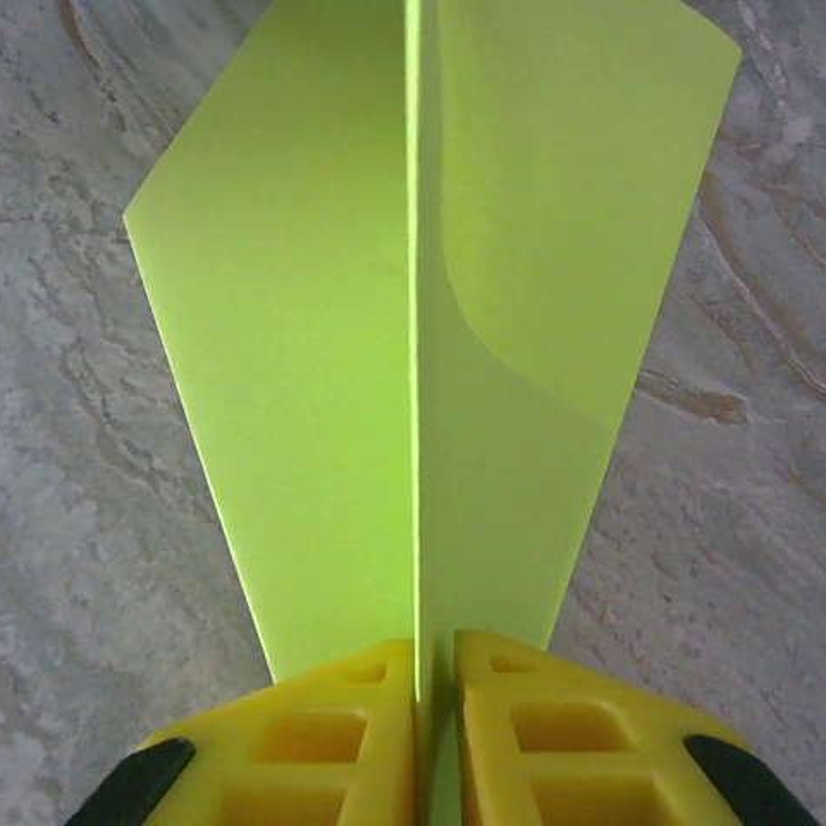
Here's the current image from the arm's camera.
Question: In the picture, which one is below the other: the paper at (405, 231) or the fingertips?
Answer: The fingertips appear below the paper at (405, 231) in the picture.

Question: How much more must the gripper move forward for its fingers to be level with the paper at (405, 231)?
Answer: It's 0.053 metres.

